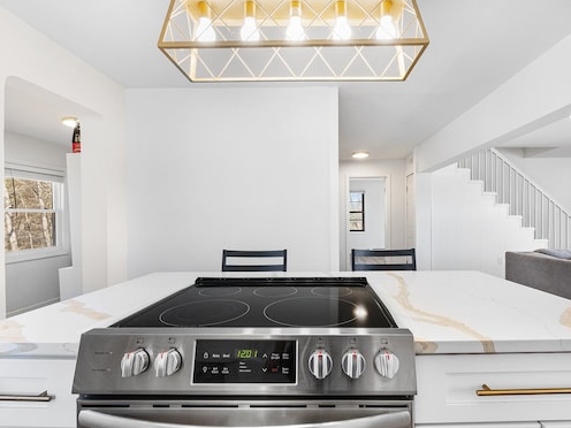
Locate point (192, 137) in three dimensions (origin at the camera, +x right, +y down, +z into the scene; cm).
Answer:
(-77, -65, 296)

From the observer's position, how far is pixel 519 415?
722 millimetres

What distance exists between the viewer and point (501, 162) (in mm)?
5349

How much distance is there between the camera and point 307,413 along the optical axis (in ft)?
2.33

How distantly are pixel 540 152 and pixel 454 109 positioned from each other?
11.5 ft

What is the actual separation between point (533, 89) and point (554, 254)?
1972 millimetres

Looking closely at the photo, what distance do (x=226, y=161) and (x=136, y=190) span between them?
81cm

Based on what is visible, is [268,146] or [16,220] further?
[16,220]

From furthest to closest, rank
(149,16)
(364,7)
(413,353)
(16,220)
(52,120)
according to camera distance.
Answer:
1. (16,220)
2. (52,120)
3. (149,16)
4. (364,7)
5. (413,353)

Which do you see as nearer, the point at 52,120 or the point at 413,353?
the point at 413,353

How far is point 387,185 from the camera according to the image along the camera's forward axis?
661cm

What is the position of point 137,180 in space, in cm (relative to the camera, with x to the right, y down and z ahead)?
(-124, -29, 300)

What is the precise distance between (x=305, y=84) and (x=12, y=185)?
4.15m

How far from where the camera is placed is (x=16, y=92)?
307cm

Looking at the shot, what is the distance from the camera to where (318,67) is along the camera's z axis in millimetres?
2497

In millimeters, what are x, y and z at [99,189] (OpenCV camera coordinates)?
(-1483, -196, 2865)

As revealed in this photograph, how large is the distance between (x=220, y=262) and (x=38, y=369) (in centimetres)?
211

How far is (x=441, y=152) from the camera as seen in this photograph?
417 cm

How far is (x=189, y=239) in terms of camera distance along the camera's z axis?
2945 millimetres

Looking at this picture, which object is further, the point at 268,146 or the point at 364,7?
the point at 268,146

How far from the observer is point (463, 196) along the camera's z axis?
522cm

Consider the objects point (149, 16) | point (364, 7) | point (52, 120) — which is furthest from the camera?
point (52, 120)

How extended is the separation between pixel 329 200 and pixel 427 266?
3206mm
